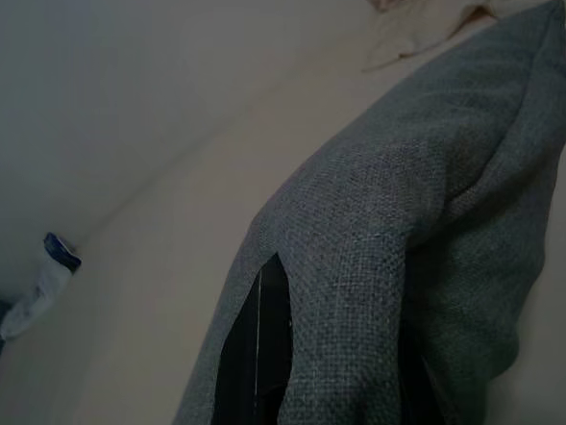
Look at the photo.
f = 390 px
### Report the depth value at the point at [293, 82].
~35.8 in.

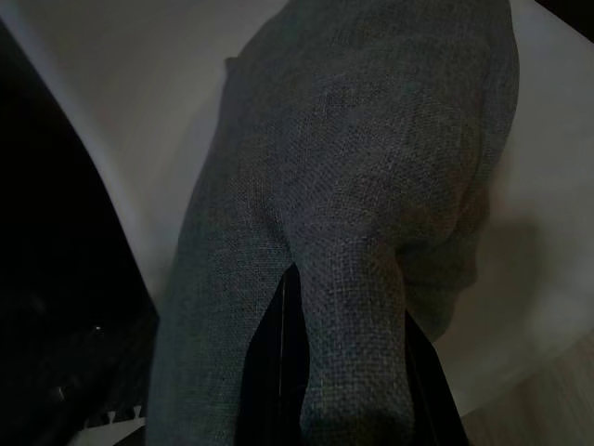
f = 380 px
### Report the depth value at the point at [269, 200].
~5.1 in.

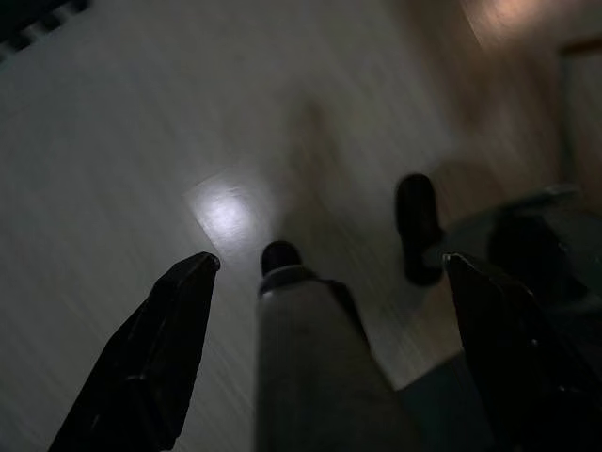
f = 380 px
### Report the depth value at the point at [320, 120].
~23.9 in.

